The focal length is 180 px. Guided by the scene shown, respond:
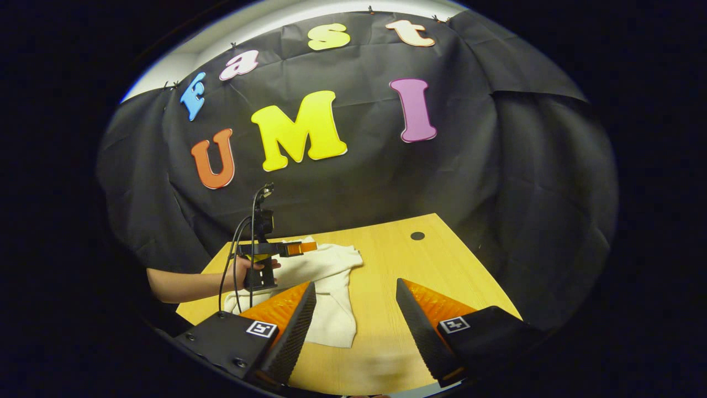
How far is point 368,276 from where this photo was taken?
491 millimetres

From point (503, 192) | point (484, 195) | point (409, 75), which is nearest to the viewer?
point (409, 75)

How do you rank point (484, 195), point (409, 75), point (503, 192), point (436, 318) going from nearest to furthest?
1. point (436, 318)
2. point (409, 75)
3. point (503, 192)
4. point (484, 195)

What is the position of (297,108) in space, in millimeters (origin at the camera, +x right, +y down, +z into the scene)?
(-221, -427, 584)

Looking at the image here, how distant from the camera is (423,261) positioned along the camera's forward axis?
0.498 metres

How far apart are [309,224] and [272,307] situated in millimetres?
715

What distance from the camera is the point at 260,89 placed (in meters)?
0.542

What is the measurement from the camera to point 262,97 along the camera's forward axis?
1.826ft

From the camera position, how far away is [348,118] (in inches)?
23.63

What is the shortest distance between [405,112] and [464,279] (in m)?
0.678

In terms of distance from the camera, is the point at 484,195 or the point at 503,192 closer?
the point at 503,192

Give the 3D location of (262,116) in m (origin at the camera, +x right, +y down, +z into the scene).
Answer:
(-0.386, -0.415, 0.590)

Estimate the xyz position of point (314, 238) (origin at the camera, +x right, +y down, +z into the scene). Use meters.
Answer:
(-0.174, 0.175, 0.758)

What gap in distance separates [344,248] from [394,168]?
0.397m

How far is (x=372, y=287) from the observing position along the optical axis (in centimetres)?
44.4

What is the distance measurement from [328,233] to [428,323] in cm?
72.8

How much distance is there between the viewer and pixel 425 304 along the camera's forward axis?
0.321ft

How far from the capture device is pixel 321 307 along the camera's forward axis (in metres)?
0.385

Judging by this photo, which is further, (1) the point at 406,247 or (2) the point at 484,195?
(2) the point at 484,195

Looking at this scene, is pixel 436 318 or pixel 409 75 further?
pixel 409 75

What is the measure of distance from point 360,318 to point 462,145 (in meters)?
0.792

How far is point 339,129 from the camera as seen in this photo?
617 mm

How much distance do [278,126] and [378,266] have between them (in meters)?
0.703
